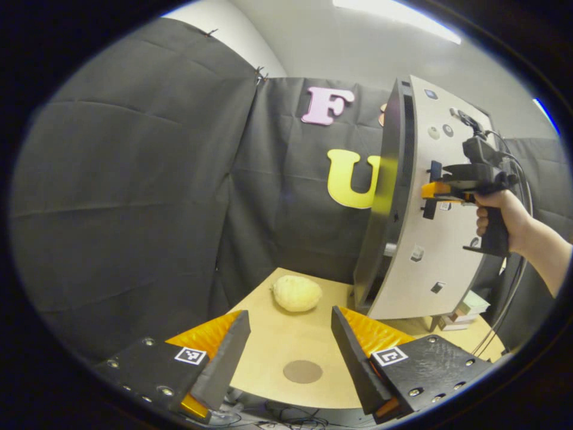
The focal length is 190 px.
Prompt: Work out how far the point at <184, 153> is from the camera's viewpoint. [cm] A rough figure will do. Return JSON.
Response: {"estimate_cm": 71}

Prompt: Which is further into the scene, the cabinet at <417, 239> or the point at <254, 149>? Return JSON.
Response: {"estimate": "point at <254, 149>"}

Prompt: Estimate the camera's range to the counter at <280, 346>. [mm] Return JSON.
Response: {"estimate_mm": 444}

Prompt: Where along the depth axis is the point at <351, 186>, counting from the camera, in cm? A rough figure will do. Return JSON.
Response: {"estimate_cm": 91}

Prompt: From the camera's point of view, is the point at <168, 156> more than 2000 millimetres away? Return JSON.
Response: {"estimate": false}

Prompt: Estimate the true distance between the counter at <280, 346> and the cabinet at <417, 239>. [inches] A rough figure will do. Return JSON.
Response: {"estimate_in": 20}

